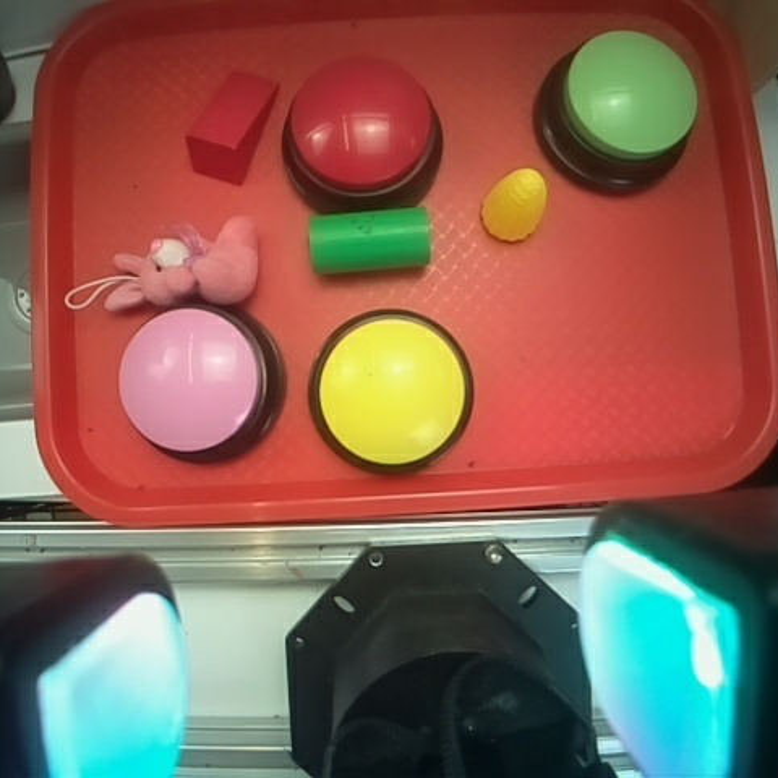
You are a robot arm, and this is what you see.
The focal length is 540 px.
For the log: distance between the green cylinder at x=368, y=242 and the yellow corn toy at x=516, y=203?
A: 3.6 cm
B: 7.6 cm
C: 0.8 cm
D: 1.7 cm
B
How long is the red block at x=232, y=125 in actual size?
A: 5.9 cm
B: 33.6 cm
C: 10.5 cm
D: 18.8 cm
A
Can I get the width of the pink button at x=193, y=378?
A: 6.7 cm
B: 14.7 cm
A
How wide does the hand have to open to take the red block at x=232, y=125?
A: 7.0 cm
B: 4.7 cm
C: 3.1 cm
C
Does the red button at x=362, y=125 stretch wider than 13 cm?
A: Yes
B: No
B
